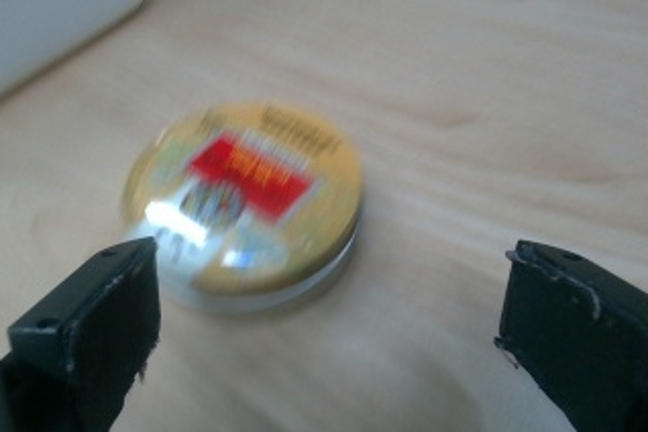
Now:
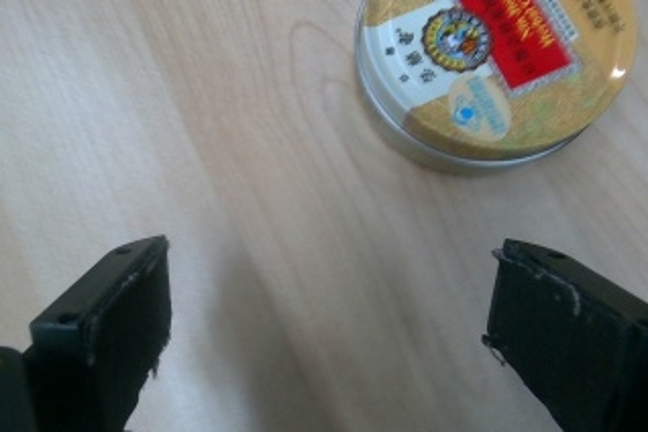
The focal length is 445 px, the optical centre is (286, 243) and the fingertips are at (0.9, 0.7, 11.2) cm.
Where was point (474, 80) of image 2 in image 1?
[239, 230]
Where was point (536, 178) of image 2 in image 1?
[357, 280]
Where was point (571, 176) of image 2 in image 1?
[385, 264]
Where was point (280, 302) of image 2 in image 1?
out of view
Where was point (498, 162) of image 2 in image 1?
[303, 282]
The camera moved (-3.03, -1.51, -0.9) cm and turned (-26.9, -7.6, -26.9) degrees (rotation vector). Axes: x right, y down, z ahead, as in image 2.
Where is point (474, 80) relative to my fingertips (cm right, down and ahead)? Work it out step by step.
Match in image 1: (239, 230)
Lens distortion: small
Corrected for the turn = (239, 230) rotated by (26.9, 7.6, 26.9) degrees = (361, 0)
Shift in x = 361 - 474 = -113 px
Pixels from centre = 361 - 286 = 75 px
Depth = (focal length · move right - pixels from centre · move ahead) / shift = (445 · (-3.03) - 75 · (-0.9)) / (-113) = (-1348.35 - (-67.5)) / (-113) = -1280.85 / (-113) = 11.3 cm
Right of the camera = (x - centre x) · depth / focal length = (474 - 286) · 11.3 / 445 = 4.8 cm
Down from the camera = (y - centre y) · depth / focal length = (80 - 243) · 11.3 / 445 = -4.1 cm
From the fingertips = (right, down, depth) - fingertips = (4.8, -4.1, 11.3) - (0.9, 0.7, 11.2) = (3.9, -4.8, 0.1) cm
Between the fingers? no
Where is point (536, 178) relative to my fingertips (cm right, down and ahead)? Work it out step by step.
Match in image 1: (357, 280)
Lens distortion: small
Corrected for the turn = (357, 280) rotated by (26.9, 7.6, 26.9) degrees = (448, 115)
Shift in x = 448 - 536 = -88 px
Pixels from centre = 448 - 286 = 162 px
Depth = (focal length · move right - pixels from centre · move ahead) / shift = (445 · (-3.03) - 162 · (-0.9)) / (-88) = (-1348.35 - (-145.8)) / (-88) = -1202.55 / (-88) = 13.7 cm
Right of the camera = (x - centre x) · depth / focal length = (536 - 286) · 13.7 / 445 = 7.7 cm
Down from the camera = (y - centre y) · depth / focal length = (178 - 243) · 13.7 / 445 = -2.0 cm
From the fingertips = (right, down, depth) - fingertips = (7.7, -2.0, 13.7) - (0.9, 0.7, 11.2) = (6.8, -2.7, 2.5) cm
Between the fingers? no
